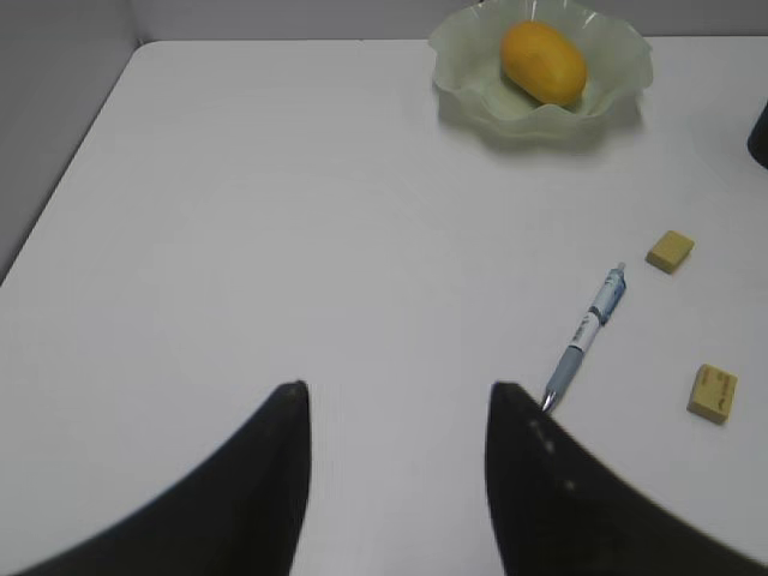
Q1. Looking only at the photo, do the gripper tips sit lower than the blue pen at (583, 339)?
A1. Yes.

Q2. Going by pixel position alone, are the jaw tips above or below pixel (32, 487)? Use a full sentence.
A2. The jaw tips appear above pixel (32, 487) in the image.

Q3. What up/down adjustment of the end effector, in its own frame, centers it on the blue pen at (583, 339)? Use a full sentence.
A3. The up/down offset of the blue pen at (583, 339) from the tool axis, in gripper coordinates, is 12.0 centimeters down.

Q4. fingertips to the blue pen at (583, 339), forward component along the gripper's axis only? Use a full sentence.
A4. Along where the gripper points, the separation between its tips and the blue pen at (583, 339) is 26.2 centimeters.

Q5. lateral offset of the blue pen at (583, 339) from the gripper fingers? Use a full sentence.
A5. Measured left/right from the fingertips, the blue pen at (583, 339) sits 13.3 centimeters to the right.

